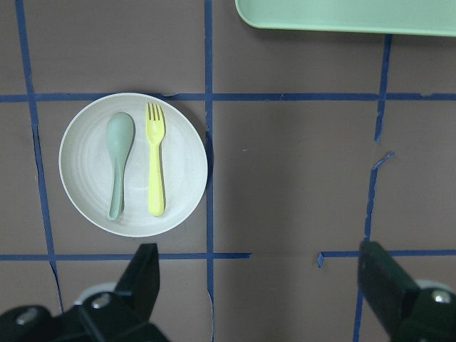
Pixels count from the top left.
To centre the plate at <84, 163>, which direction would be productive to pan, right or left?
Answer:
left
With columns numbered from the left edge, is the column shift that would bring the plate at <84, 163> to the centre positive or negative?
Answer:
positive
